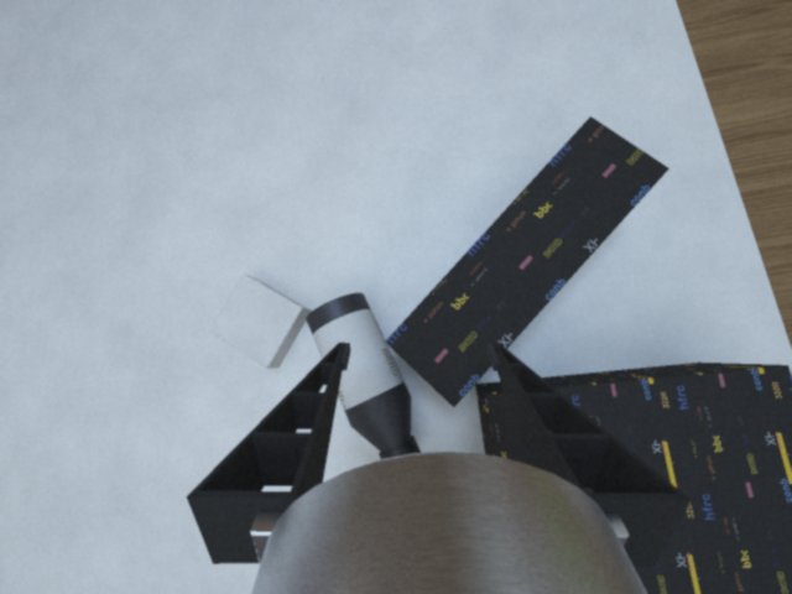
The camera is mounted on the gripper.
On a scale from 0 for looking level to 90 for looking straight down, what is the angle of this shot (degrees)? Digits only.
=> 78
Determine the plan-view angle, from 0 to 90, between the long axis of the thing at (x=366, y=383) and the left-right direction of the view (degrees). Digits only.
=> 65
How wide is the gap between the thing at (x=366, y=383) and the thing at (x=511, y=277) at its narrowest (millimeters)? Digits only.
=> 6
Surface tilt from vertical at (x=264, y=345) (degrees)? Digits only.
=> 90
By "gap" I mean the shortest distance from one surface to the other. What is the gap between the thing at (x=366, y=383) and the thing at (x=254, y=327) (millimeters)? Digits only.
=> 12
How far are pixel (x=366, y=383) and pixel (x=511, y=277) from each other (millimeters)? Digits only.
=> 124
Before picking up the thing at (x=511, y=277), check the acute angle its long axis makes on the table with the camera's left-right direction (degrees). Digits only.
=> 47
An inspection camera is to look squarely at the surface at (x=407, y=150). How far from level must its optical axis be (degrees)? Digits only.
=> 90
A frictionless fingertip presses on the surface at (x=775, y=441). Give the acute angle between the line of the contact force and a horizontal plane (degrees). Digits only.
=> 90
